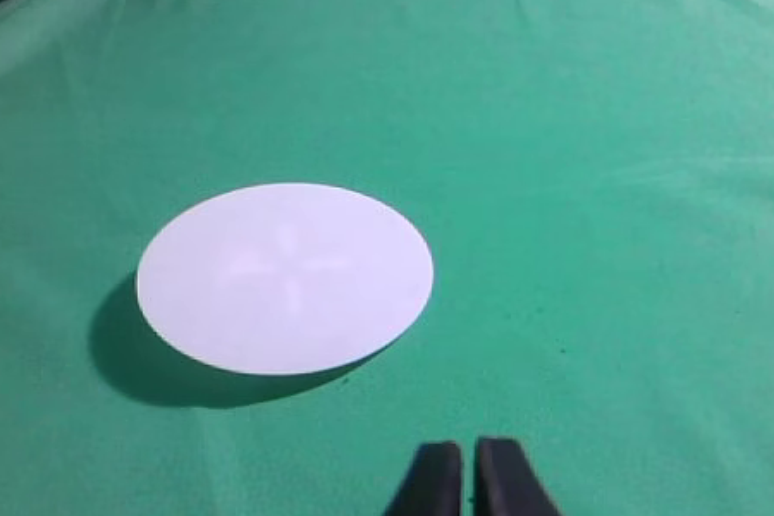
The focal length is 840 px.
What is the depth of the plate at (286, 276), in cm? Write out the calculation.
Real span ~ 11.7 cm
Edges: (136, 279), (432, 279)
Span in pixels = 432 - 136 = 296 px
Depth = focal length * real span / span in pixels = 840 * 11.7 / 296 = 33.2 cm
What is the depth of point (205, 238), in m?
0.359
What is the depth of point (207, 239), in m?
0.358
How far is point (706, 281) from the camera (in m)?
0.334
